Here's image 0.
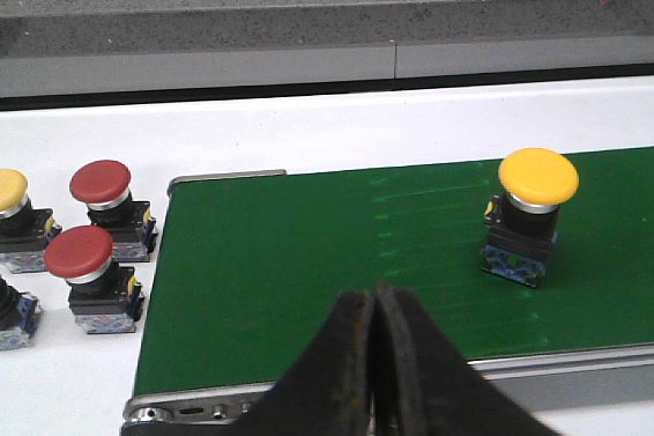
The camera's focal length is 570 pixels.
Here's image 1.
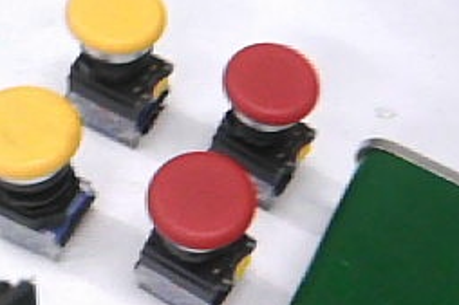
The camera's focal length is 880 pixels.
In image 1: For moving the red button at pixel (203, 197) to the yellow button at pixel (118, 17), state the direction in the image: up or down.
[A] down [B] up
B
